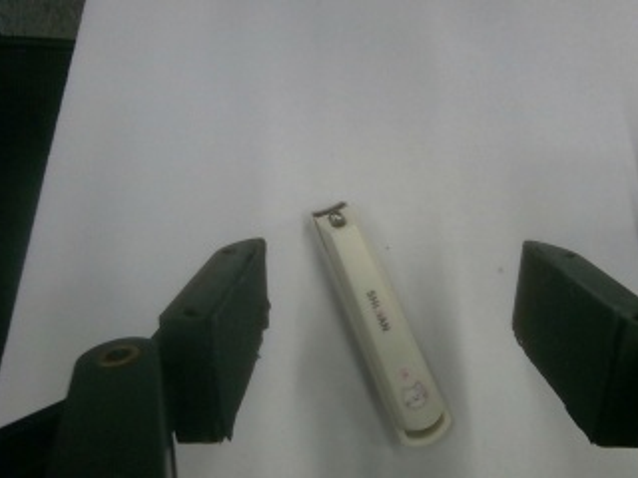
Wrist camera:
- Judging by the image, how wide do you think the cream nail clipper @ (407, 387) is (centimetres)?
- roughly 1.5cm
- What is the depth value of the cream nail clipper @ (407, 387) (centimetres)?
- I'd say 11.8cm.
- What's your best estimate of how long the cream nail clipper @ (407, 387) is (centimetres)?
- Around 7.1cm, longest side.
